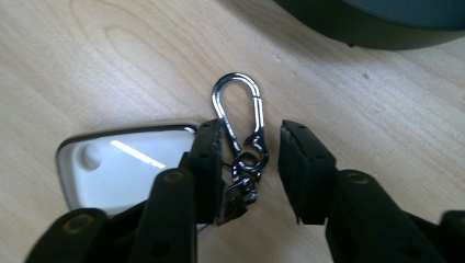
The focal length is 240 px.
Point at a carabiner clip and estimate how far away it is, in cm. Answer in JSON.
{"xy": [256, 139], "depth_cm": 11.3}
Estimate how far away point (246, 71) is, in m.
0.113
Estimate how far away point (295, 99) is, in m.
0.112
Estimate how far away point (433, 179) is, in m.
0.112
